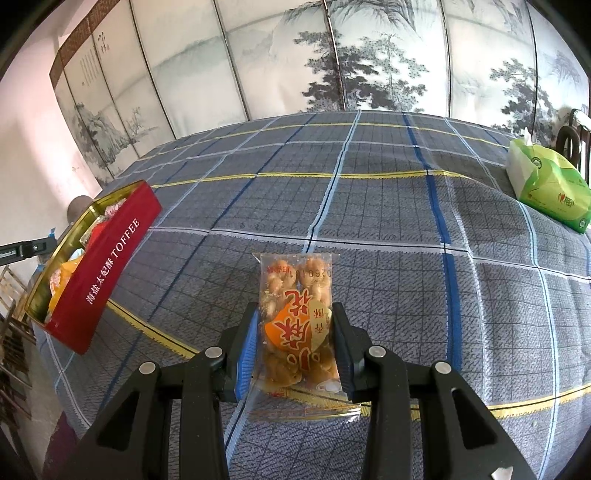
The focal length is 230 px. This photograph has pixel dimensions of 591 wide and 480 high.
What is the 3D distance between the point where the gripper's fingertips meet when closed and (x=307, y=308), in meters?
0.024

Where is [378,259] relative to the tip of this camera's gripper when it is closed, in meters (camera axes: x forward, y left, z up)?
(0.025, -0.058, 0.031)

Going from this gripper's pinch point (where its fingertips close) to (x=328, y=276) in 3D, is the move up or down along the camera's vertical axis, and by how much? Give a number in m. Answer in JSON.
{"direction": "up", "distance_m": 0.024}

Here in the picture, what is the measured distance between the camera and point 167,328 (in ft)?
0.476

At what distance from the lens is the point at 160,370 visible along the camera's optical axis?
0.066m

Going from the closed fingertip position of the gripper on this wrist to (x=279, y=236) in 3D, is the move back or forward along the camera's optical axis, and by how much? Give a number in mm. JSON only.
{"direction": "forward", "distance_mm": 61}

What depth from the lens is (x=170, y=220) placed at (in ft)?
0.828

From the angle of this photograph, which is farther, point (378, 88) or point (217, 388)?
point (378, 88)

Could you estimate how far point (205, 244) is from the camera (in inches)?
7.99

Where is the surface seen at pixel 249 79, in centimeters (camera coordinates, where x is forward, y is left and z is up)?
(82.5, 21.1, 80.8)

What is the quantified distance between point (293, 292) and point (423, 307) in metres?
0.081

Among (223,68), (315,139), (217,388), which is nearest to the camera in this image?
(217,388)

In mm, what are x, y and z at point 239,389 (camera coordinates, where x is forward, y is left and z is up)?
(67, 19, -48)

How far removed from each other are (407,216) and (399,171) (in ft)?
0.243

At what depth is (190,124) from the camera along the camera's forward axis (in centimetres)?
104.8

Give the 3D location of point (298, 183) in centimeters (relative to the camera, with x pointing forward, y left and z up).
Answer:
(24.6, -0.4, 7.6)

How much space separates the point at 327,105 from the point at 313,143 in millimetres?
696

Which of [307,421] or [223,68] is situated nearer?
[307,421]

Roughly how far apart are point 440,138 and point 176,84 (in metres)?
1.259

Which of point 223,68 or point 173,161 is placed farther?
point 223,68

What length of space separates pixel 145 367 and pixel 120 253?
20.4cm

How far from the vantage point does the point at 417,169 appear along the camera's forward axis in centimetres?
21.1

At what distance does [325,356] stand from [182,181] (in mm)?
353

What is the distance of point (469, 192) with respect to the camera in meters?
0.171

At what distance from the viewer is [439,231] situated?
15.8cm

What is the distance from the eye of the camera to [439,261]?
0.140 meters

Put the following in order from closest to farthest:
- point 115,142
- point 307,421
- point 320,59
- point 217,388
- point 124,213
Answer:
point 217,388 → point 307,421 → point 124,213 → point 320,59 → point 115,142
